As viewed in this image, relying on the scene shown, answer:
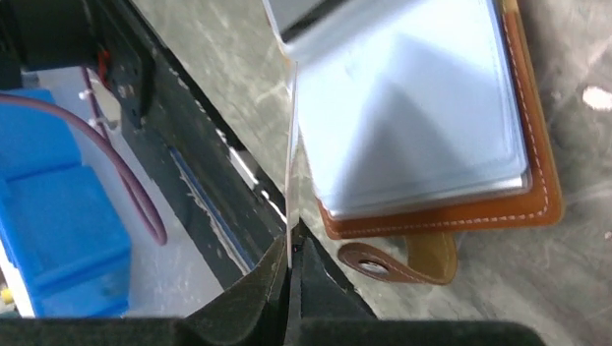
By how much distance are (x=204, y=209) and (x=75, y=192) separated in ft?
0.983

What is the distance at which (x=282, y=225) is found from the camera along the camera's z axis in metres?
0.244

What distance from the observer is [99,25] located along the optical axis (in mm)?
348

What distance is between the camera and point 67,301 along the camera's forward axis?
1.610 ft

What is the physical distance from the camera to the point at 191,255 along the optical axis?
362 millimetres

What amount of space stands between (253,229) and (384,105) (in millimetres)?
148

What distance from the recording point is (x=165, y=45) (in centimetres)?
30.8

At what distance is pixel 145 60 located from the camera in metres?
0.313

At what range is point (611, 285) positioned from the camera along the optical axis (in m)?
0.119

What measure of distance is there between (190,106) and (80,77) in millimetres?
245

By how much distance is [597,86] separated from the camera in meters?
0.110

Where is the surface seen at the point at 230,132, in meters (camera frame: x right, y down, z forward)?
(-0.046, -0.025, 0.264)

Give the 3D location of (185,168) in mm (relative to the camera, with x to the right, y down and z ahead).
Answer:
(-90, -3, 321)

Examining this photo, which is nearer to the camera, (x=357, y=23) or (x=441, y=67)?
(x=441, y=67)

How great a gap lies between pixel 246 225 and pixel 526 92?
0.640 feet

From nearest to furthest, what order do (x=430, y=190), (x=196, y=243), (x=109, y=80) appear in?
(x=430, y=190)
(x=196, y=243)
(x=109, y=80)

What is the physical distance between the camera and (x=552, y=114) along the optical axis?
0.394ft

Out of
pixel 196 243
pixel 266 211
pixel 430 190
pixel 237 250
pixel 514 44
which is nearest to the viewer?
pixel 514 44

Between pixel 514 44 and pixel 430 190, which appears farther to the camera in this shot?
pixel 430 190

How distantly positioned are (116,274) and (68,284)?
6.5 cm

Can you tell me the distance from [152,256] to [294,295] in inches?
15.84

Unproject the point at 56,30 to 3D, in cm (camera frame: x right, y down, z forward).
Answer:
(-19.2, -10.9, 33.2)

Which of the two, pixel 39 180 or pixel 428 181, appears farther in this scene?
pixel 39 180
